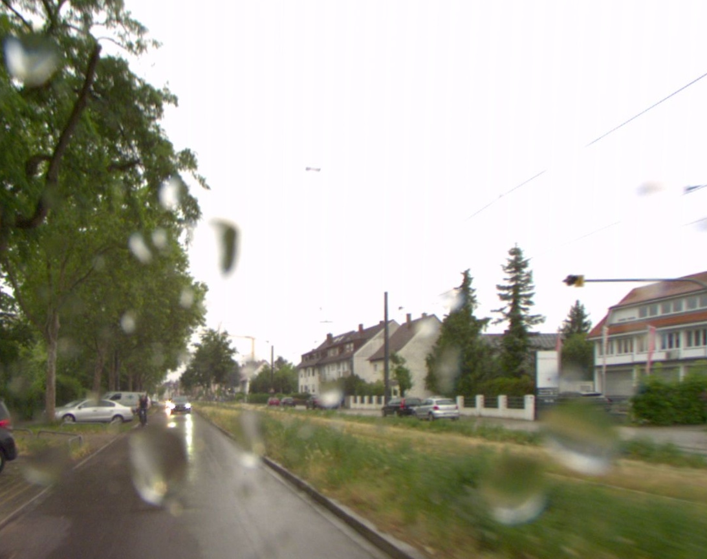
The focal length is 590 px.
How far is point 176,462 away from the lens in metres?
13.4

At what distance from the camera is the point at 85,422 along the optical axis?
2609 cm

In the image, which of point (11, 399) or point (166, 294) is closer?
point (11, 399)

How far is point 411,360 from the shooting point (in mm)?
72033

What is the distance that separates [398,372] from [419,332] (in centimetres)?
1324

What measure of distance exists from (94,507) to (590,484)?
8.88 meters

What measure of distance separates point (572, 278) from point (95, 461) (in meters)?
15.9

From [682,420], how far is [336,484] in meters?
25.7

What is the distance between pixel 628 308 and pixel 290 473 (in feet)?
217

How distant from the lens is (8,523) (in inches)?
260

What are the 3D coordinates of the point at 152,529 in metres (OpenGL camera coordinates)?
(-2.45, -3.06, -6.64)

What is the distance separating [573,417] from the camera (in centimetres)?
3475

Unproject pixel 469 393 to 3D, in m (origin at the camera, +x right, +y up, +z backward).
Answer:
(7.69, -8.26, -45.67)

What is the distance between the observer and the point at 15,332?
2468 centimetres

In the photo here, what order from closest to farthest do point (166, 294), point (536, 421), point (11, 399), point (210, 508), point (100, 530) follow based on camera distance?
point (100, 530) < point (210, 508) < point (11, 399) < point (166, 294) < point (536, 421)

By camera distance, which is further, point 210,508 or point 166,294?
point 166,294

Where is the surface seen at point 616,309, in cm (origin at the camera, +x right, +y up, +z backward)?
(2538, -390, -7214)

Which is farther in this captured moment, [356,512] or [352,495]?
[352,495]

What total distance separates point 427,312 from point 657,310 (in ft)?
71.8

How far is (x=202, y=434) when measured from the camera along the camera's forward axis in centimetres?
2319

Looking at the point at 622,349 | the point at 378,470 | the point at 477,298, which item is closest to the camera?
the point at 378,470

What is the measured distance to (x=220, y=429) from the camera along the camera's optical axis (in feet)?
84.2

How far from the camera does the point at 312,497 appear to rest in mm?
8419
